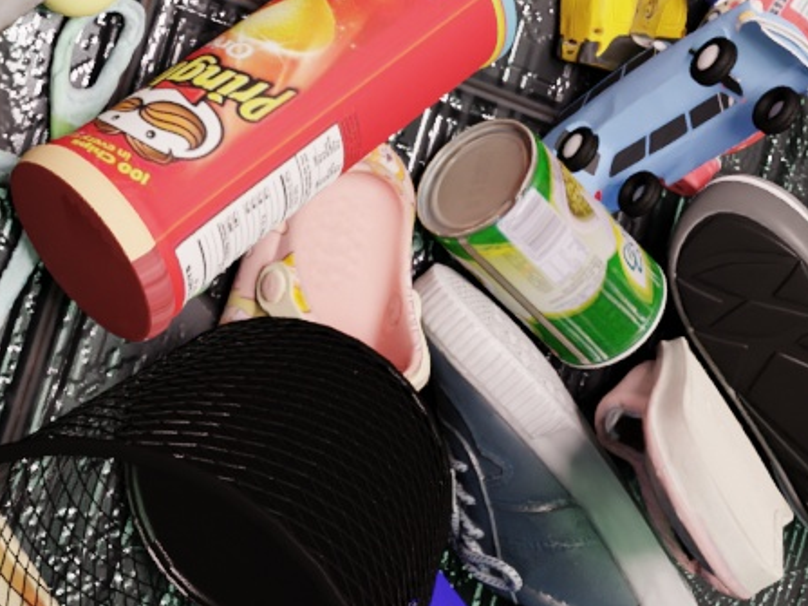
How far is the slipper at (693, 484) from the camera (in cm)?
77.0
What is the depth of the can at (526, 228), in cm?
78.6
